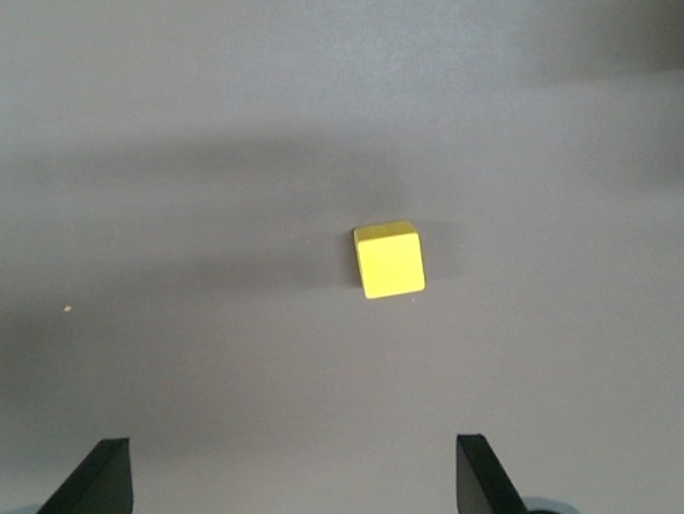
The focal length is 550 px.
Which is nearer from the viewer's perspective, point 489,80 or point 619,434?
point 489,80

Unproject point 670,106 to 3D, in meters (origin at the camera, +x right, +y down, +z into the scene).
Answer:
(0.278, -0.128, 0.467)

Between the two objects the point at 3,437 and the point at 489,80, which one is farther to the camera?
the point at 3,437

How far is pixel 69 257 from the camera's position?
0.480m

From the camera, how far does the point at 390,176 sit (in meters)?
0.473

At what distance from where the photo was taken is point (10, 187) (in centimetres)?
46.1

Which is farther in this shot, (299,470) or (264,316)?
(299,470)

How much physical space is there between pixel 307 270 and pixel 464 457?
357 millimetres

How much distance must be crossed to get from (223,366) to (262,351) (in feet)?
0.128

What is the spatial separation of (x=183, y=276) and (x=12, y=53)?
8.93 inches

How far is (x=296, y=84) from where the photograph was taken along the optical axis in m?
0.449

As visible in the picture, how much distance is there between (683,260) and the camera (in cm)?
50.6

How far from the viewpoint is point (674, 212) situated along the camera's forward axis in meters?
0.493

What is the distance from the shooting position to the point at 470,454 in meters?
0.140

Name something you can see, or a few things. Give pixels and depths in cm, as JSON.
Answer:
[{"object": "yellow block", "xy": [389, 257], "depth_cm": 44.3}]

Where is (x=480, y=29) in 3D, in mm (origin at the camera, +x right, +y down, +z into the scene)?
(112, -184, 443)

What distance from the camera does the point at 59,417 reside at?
0.522 metres

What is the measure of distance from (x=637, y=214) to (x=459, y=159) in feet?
0.558
